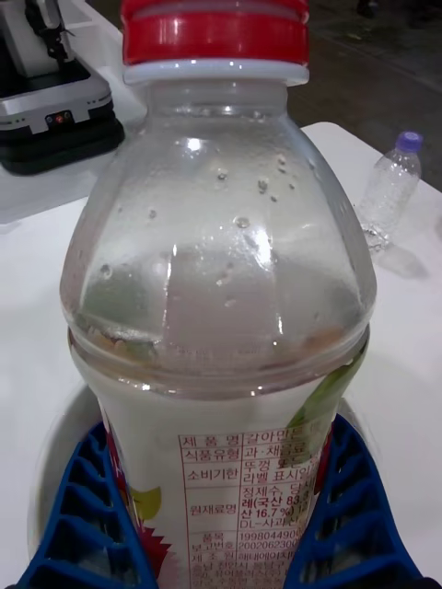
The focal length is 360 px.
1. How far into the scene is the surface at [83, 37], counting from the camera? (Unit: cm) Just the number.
240.1
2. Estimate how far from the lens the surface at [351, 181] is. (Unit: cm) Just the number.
76.5
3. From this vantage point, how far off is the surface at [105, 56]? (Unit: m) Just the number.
2.540
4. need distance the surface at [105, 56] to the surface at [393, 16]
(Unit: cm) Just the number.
375.6
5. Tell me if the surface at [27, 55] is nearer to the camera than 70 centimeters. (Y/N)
N
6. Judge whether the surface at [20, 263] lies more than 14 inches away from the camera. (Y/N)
Y
